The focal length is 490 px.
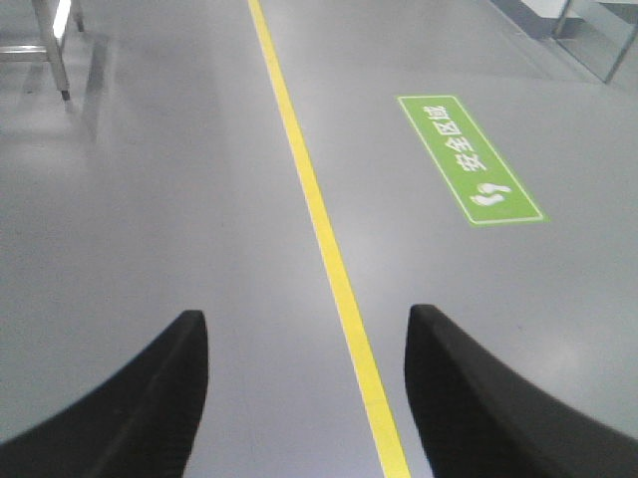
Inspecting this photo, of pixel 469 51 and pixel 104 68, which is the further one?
pixel 469 51

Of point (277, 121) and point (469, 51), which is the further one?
point (469, 51)

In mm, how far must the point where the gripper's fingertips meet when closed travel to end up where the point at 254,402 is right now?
1059

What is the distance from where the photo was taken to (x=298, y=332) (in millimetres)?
1240

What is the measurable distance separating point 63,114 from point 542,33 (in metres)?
2.462

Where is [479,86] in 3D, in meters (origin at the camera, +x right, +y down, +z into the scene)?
(0.802, -0.608, 2.263)

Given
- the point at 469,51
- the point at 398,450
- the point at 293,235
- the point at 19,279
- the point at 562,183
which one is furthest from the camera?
the point at 469,51

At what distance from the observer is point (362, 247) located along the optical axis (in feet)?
4.830

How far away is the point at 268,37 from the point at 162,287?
1536mm

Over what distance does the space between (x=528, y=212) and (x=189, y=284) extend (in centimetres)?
114.0

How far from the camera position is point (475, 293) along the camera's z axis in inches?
54.85

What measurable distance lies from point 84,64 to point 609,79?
2432 millimetres

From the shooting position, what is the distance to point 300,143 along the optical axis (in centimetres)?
180.4

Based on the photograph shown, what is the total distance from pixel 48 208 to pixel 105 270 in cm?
30.6

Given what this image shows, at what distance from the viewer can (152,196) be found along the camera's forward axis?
152.8 centimetres

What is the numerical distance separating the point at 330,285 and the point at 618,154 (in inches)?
55.31

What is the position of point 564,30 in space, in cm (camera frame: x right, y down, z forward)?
(141.7, -102.9, 269.1)

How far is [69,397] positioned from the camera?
106.9cm

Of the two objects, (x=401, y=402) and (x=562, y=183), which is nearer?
(x=401, y=402)

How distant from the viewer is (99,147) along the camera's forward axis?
5.462 ft

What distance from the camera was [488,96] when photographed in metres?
2.202

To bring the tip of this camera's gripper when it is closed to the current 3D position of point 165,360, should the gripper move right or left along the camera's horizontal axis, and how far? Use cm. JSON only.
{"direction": "left", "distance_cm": 2.6}

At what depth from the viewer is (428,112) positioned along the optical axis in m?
2.059

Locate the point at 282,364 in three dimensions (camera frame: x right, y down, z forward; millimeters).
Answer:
(-55, 352, 1172)

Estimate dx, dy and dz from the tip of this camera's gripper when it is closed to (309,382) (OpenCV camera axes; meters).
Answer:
(0.008, 0.357, 1.028)

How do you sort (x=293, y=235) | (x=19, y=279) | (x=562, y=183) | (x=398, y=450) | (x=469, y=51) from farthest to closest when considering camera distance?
(x=469, y=51)
(x=562, y=183)
(x=293, y=235)
(x=19, y=279)
(x=398, y=450)

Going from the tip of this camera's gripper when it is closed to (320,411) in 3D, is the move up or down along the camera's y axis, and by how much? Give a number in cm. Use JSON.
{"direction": "down", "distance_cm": 40.5}
